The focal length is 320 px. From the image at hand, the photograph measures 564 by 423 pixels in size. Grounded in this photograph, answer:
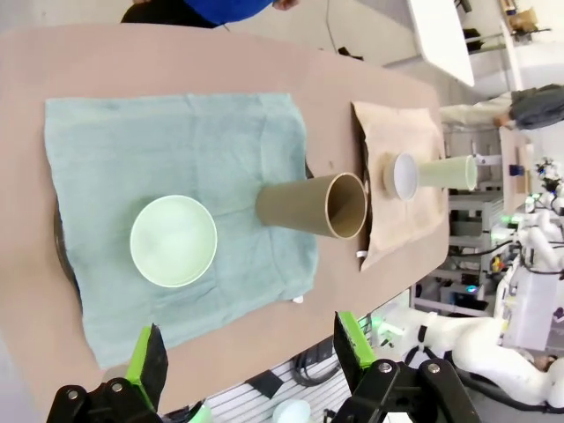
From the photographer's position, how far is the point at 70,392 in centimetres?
8.2

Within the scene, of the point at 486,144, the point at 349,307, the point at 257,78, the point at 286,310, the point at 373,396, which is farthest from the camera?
the point at 486,144

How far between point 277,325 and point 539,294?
88.35 inches

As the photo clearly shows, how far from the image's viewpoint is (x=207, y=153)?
457 mm

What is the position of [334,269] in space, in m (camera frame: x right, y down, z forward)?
(0.122, 0.106, 0.642)

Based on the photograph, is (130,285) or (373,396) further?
(130,285)

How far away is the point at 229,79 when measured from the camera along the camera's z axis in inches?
18.77

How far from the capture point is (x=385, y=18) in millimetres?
2298

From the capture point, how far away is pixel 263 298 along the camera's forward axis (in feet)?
1.69

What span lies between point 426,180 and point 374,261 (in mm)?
276

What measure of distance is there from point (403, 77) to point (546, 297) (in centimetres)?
202.7

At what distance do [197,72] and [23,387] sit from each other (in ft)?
1.74

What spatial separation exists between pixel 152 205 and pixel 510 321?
2.50m

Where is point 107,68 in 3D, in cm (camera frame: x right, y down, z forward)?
(-22.8, -20.3, 36.1)

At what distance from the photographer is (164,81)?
1.355 feet

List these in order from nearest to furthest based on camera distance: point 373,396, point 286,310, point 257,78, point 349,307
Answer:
1. point 373,396
2. point 257,78
3. point 286,310
4. point 349,307

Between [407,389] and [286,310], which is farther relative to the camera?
[286,310]

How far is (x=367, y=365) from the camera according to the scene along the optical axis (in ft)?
0.33

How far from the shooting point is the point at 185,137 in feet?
1.41

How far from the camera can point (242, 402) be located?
0.69 metres

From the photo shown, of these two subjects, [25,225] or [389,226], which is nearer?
[25,225]

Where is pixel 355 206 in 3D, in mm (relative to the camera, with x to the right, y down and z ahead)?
(114, -16, 443)

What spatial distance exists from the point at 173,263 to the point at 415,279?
725 mm
